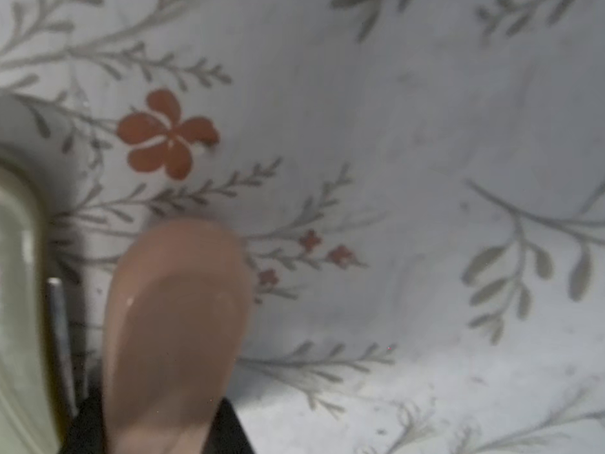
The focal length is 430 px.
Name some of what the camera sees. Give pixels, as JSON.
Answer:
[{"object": "pink fruit knife", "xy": [177, 292]}]

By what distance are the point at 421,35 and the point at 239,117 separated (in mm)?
28

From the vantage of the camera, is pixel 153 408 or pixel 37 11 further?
pixel 153 408

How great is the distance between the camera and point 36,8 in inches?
1.92

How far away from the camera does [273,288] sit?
0.087 meters

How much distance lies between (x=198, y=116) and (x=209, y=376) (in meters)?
0.043

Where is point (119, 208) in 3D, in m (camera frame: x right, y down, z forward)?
(-0.031, -0.003, 0.068)

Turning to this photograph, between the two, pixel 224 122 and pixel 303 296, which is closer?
pixel 224 122

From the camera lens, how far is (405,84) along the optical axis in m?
0.072

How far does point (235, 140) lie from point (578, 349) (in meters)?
0.088

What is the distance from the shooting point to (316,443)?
0.384 feet

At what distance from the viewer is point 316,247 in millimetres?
84

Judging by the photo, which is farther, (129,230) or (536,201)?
(536,201)

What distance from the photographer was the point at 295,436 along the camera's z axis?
0.373 ft

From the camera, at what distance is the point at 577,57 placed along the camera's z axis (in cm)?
7.8

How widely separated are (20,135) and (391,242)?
0.067 metres

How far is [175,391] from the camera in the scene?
7.8 cm

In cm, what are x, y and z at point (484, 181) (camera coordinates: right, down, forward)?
(2.8, -0.8, 8.6)
